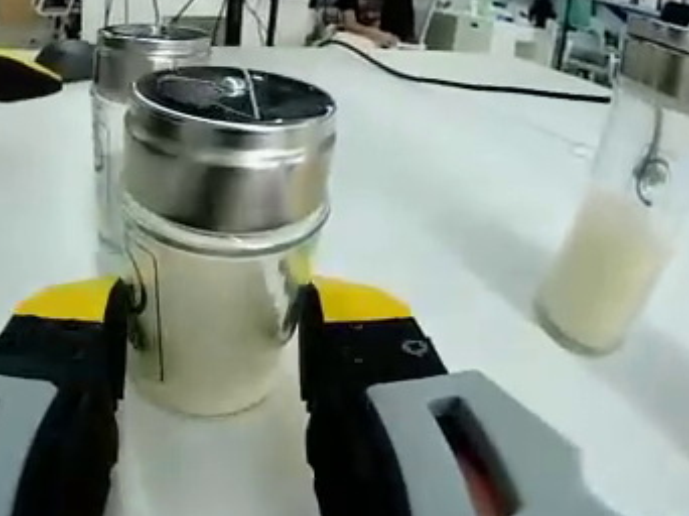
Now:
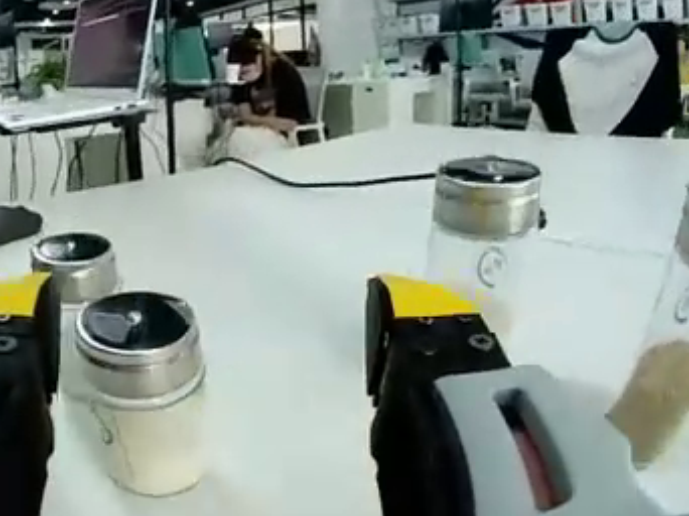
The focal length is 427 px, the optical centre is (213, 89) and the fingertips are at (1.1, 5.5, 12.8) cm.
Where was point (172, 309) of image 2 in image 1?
[303, 84]
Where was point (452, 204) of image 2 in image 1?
[644, 49]
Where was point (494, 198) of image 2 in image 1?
out of view
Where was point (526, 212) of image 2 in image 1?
out of view
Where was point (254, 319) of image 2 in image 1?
[365, 193]
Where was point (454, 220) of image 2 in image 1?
[645, 71]
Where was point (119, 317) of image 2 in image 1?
[208, 83]
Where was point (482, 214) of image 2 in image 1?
[678, 69]
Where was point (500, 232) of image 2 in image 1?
out of view
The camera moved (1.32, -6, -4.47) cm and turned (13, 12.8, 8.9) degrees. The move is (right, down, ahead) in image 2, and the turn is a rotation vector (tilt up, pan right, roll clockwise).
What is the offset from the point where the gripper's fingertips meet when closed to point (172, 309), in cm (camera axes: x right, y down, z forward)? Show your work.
Same point in image 1: (303, 84)
Lens distortion: too large to triangulate
Estimated depth: about 14.2 cm
Right of the camera: about -1.5 cm
Down from the camera: about 8.1 cm
From the fingertips = (right, down, depth) - fingertips = (-1.5, 8.1, 14.2) - (1.1, 5.5, 12.8) = (-2.6, 2.6, 1.4) cm
Would closing now pinch that exact spot? no
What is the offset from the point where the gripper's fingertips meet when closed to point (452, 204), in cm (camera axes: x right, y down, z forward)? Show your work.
Same point in image 1: (644, 49)
Lens distortion: too large to triangulate
Estimated depth: about 15.9 cm
Right of the camera: about 10.4 cm
Down from the camera: about 5.0 cm
From the fingertips = (right, down, depth) - fingertips = (10.4, 5.0, 15.9) - (1.1, 5.5, 12.8) = (9.3, -0.5, 3.1) cm
Would closing now pinch that exact spot? no
